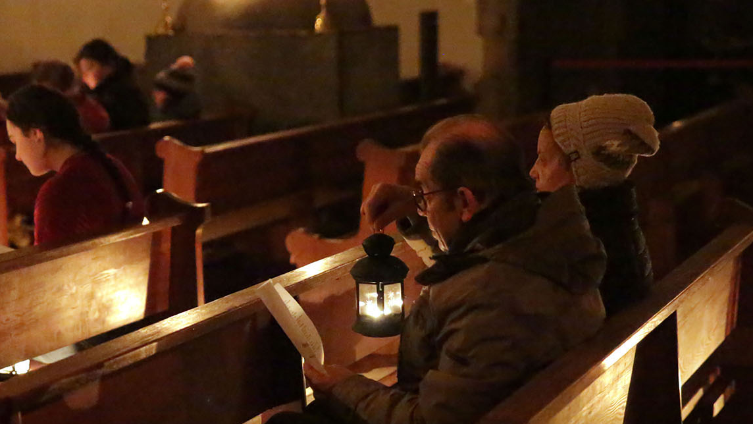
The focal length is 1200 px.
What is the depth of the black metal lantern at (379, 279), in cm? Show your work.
Edges: (382, 232), (374, 338)
True size ≈ 24.1 cm
Size in pixels = √((382 - 374)² + (338 - 232)²) = 106 px
Depth = focal length × true size / size in pixels = 1200 × 24.1 / 106 = 272.8 cm
